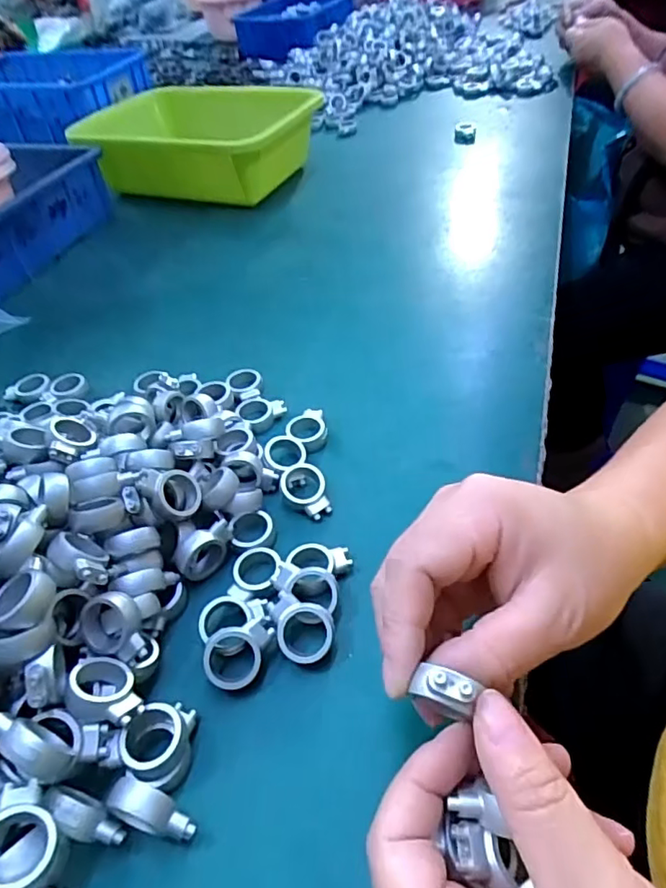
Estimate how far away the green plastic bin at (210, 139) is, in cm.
67.3
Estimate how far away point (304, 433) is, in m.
0.360
